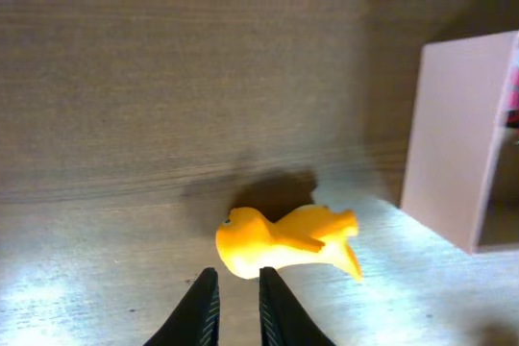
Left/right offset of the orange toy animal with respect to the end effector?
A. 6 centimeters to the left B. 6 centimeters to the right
B.
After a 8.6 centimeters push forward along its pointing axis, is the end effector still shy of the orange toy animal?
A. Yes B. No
A.
